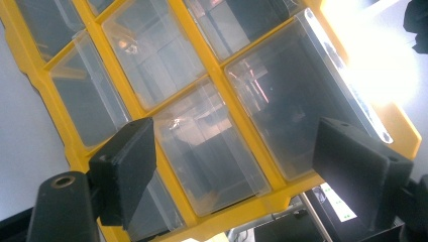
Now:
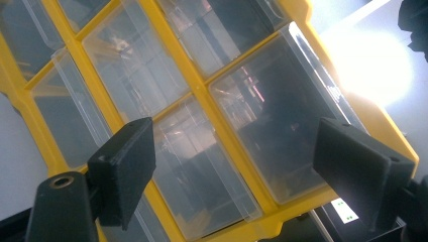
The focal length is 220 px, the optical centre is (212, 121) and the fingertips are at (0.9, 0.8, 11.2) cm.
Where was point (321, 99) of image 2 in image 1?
[333, 86]
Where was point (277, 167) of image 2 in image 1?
[287, 150]
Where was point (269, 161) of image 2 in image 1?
[280, 143]
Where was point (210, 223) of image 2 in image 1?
[220, 200]
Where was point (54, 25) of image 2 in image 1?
[74, 7]
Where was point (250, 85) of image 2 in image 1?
[264, 69]
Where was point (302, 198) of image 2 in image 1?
[310, 174]
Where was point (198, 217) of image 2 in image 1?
[209, 195]
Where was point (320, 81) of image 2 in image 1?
[333, 64]
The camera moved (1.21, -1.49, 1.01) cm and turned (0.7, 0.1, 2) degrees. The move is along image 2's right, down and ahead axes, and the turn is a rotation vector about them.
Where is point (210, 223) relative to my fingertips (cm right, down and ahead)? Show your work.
Same point in image 1: (220, 200)
Lens distortion: small
Without the rotation = (220, 200) rotated by (-0.7, -0.1, -2) degrees = (222, 203)
Shift in y = 203 - 223 = -20 px
Pixels from centre = 203 - 121 = 82 px
Depth = (focal length * move down - pixels from centre * move ahead) / shift = (220 * (-1.49) - 82 * 1.01) / (-20) = (-327.8 - 82.82) / (-20) = -410.62 / (-20) = 20.5 cm
Right of the camera = (x - centre x) * depth / focal length = (210 - 212) * 20.5 / 220 = -0.2 cm
Down from the camera = (y - centre y) * depth / focal length = (223 - 121) * 20.5 / 220 = 9.5 cm
From the fingertips = (right, down, depth) - fingertips = (-0.2, 9.5, 20.5) - (0.9, 0.8, 11.2) = (-1.1, 8.7, 9.3) cm
Between the fingers? no
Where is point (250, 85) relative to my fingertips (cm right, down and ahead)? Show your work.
Same point in image 1: (264, 69)
Lens distortion: small
Without the rotation = (264, 69) rotated by (-0.7, -0.1, -2) degrees = (262, 70)
Shift in y = 70 - 85 = -15 px
Pixels from centre = 70 - 121 = -51 px
Depth = (focal length * move down - pixels from centre * move ahead) / shift = (220 * (-1.49) - (-51) * 1.01) / (-15) = (-327.8 - (-51.51)) / (-15) = -276.29 / (-15) = 18.4 cm
Right of the camera = (x - centre x) * depth / focal length = (250 - 212) * 18.4 / 220 = 3.2 cm
Down from the camera = (y - centre y) * depth / focal length = (85 - 121) * 18.4 / 220 = -3.0 cm
From the fingertips = (right, down, depth) - fingertips = (3.2, -3.0, 18.4) - (0.9, 0.8, 11.2) = (2.3, -3.8, 7.2) cm
Between the fingers? no
